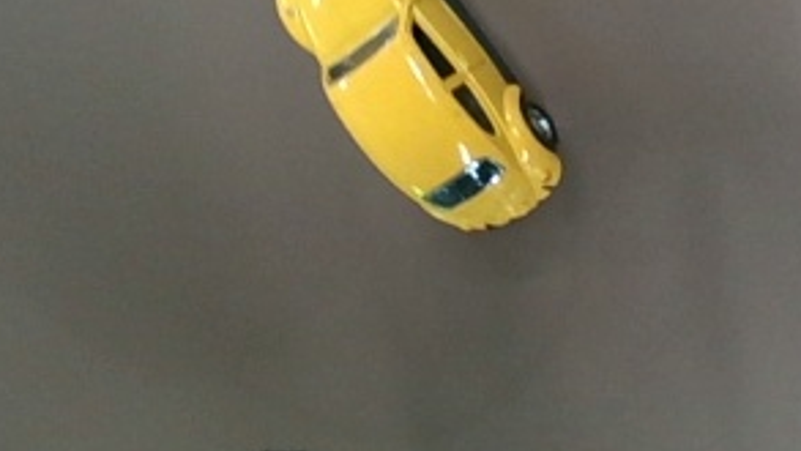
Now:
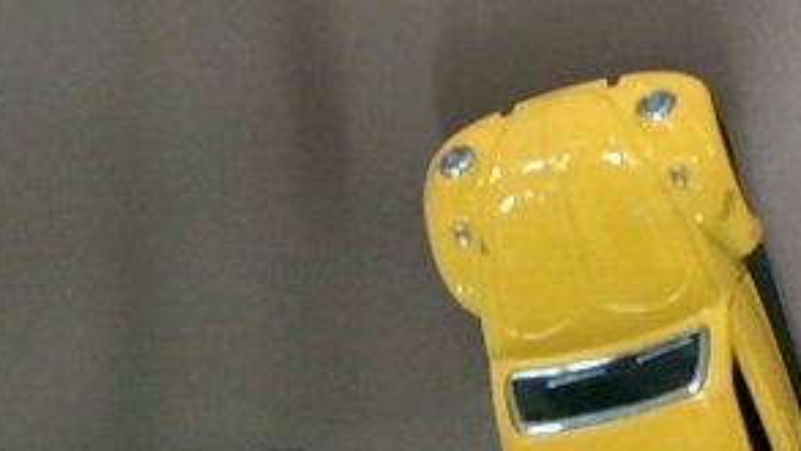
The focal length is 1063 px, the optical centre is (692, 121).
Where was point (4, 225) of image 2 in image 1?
[115, 91]
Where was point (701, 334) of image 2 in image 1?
[395, 19]
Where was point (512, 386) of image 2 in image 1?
[328, 72]
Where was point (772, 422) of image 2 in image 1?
[453, 56]
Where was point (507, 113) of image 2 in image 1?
out of view
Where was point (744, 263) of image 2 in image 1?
out of view
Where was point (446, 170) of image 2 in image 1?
out of view
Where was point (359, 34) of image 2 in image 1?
out of view
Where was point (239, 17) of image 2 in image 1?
out of view
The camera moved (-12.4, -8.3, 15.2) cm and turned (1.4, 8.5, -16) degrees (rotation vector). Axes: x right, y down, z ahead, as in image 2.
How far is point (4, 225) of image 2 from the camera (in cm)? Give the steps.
Match in image 1: (115, 91)
Lens distortion: too large to triangulate
Depth ~ 18.3 cm
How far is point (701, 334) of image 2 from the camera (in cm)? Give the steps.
Match in image 1: (395, 19)
Lens distortion: small
With the camera's turn undone = (395, 19) rotated by (-1.4, -8.5, 16) degrees = (259, -64)
Parallax in x = 259 - 701 = -442 px
Pixels from centre = 259 - 692 = -433 px
Depth = (focal length * move right - pixels from centre * move ahead) / parallax = (1063 * (-12.4) - (-433) * 15.2) / (-442) = (-13181.2 - (-6581.6)) / (-442) = -6599.6 / (-442) = 14.9 cm
